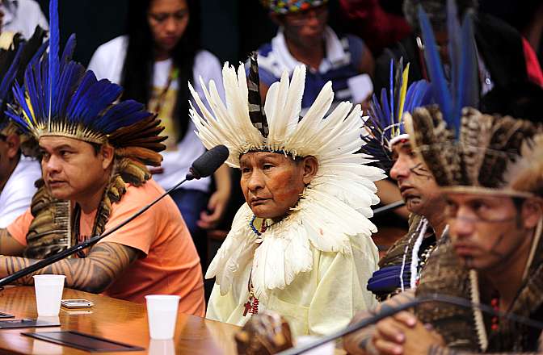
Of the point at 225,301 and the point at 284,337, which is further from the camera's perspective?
the point at 225,301

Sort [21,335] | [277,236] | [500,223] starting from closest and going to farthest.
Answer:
[500,223] → [21,335] → [277,236]

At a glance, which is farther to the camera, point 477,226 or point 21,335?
point 21,335

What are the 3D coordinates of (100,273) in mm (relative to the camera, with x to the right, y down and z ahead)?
(-651, 365, 7648)

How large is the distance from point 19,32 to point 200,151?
65.6 inches

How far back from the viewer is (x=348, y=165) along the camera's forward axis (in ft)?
23.2

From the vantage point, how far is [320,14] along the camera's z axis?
11.1 m

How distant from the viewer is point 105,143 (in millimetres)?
8375

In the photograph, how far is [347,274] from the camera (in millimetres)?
6676

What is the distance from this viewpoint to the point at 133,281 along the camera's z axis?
27.1 feet

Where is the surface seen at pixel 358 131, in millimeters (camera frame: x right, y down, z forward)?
(305, -160, 7039)

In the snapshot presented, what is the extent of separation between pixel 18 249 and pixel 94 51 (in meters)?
3.93

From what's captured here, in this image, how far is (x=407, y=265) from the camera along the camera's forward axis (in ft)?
21.0

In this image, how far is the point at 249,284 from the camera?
716 centimetres

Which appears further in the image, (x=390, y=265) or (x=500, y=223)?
(x=390, y=265)

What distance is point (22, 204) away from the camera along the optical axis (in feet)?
32.4

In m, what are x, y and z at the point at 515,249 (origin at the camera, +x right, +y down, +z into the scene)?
(0.53, 0.16, 4.37)

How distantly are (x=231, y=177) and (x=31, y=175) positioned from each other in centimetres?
236

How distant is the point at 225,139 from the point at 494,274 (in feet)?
9.42

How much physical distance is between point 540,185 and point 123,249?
3.80 meters

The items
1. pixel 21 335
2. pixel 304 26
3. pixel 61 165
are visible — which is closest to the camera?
pixel 21 335

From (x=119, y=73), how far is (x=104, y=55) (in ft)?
0.64

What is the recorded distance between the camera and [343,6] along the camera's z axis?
41.0ft
